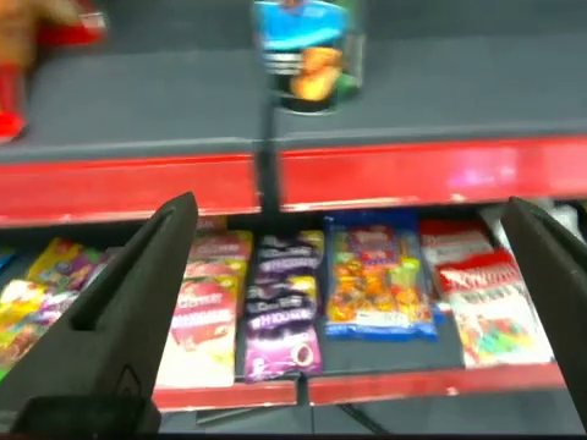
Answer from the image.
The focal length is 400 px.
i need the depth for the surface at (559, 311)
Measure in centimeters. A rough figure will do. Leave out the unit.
9
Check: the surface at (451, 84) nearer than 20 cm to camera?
No
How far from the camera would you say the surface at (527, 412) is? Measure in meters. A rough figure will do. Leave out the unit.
0.86
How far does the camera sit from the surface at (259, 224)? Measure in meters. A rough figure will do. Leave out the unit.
0.73
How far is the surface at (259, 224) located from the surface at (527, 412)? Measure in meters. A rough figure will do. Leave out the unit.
0.74
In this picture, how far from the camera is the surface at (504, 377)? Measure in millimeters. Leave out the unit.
551
